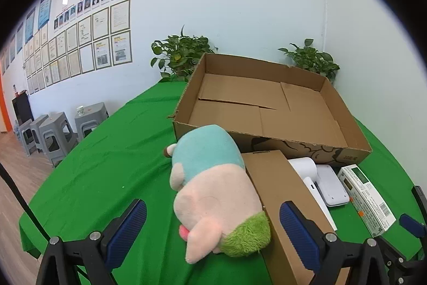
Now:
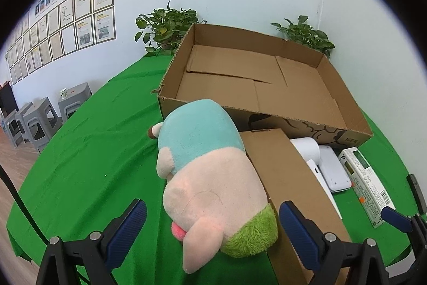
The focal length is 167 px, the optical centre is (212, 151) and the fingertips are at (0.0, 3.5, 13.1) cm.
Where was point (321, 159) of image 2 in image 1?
[319, 177]
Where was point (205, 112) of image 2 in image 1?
[211, 135]
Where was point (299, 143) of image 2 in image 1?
[296, 162]
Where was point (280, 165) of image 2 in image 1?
[275, 180]
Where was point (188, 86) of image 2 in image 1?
[199, 112]
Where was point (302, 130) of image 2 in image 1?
[300, 151]
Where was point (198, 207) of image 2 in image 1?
[202, 210]
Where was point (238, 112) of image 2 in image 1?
[241, 136]
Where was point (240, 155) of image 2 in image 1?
[238, 170]
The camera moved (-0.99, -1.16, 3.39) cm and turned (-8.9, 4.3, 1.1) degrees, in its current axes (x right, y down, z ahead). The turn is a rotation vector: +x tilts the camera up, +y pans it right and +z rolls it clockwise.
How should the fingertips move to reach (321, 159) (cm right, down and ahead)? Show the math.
Match in image 1: (319, 177)
Lens distortion: noticeable, but triangulation still works here
Without the rotation = (319, 177) rotated by (8.9, -4.3, -1.1) degrees = (301, 148)
Parallax in x = 301 − 321 = -20 px
Pixels from centre = 301 − 212 = 89 px
Depth = (focal length × move right − pixels from centre × move ahead) ÷ parallax = (167 × (-0.99) − 89 × 3.39) ÷ (-20) = (-165.33 − 301.71) ÷ (-20) = -467.04 ÷ (-20) = 23.4 cm
Right of the camera ≈ 18.0 cm
Down from the camera ≈ 1.3 cm
Offset = (right, down, depth) − fingertips = (18.0, 1.3, 23.4) − (0.0, 3.5, 13.1) = (18.0, -2.2, 10.3) cm
Is that point where the fingertips would close? no
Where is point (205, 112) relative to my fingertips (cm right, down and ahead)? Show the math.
Match in image 1: (211, 135)
Lens distortion: small
Without the rotation = (211, 135) rotated by (8.9, -4.3, -1.1) degrees = (198, 108)
Parallax in x = 198 − 205 = -7 px, too small to triangulate
Estimated depth ≈ 15.9 cm
Right of the camera = (x − centre x) × depth ÷ focal length = (205 − 212) × 15.9 ÷ 167 = -0.7 cm
Down from the camera = (y − centre y) × depth ÷ focal length = (112 − 151) × 15.9 ÷ 167 = -3.7 cm
Offset = (right, down, depth) − fingertips = (-0.7, -3.7, 15.9) − (0.0, 3.5, 13.1) = (-0.7, -7.2, 2.8) cm
Is that point where the fingertips would close? no
